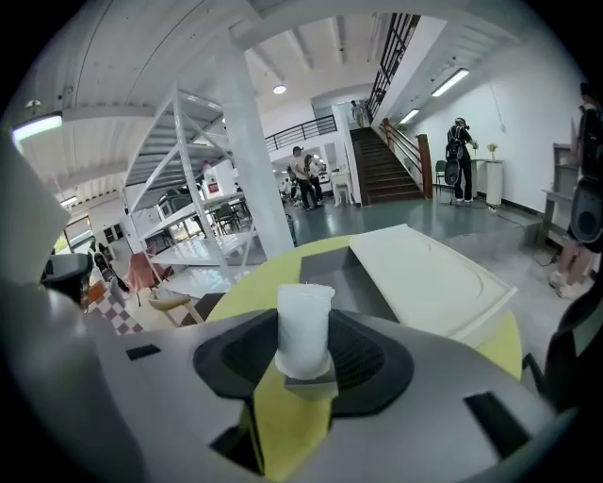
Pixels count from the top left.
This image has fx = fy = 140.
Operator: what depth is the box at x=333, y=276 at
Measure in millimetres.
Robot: 307 mm.
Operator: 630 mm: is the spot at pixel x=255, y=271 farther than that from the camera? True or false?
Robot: False.
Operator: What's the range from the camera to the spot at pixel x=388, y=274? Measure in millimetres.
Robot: 179 mm.
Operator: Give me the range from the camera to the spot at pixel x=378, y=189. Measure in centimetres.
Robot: 287.5 cm.
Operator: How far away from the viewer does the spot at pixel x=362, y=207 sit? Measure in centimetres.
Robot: 277.2 cm.
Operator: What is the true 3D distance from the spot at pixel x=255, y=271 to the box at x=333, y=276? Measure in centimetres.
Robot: 25.2 cm.
